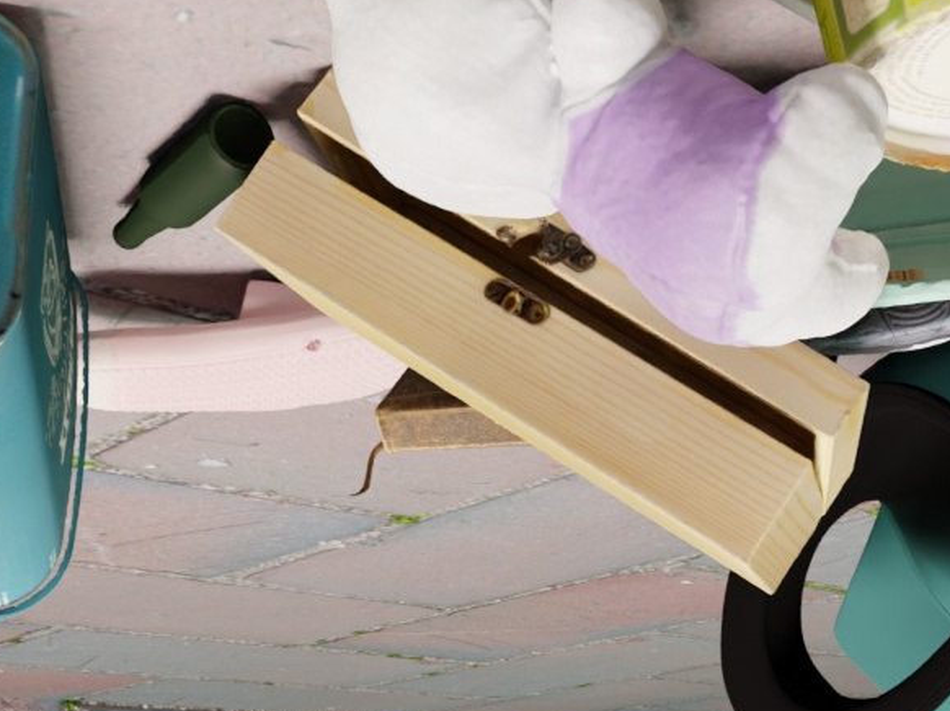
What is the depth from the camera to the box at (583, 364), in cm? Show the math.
Edges: (266, 151), (834, 500)
Real size across the line of sight ≈ 27.1 cm
Apparent size = √((834 − 266)² + (500 − 151)²) = 667 px
Focal length ≈ 1500 px
Depth = focal length × real size ÷ apparent size = 1500 × 27.1 ÷ 667 = 60.9 cm
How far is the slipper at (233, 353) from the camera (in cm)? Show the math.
Edges: (88, 365), (405, 368)
Real size across the line of sight ≈ 17.2 cm
Apparent size = √((405 − 88)² + (368 − 365)²) = 317 px
Depth = focal length × real size ÷ apparent size = 1500 × 17.2 ÷ 317 = 81.4 cm
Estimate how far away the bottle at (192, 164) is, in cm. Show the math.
Edges: (120, 247), (259, 109)
Real size across the line of sight ≈ 8.6 cm
Apparent size = √((259 − 120)² + (247 − 109)²) = 196 px
Depth = focal length × real size ÷ apparent size = 1500 × 8.6 ÷ 196 = 65.8 cm
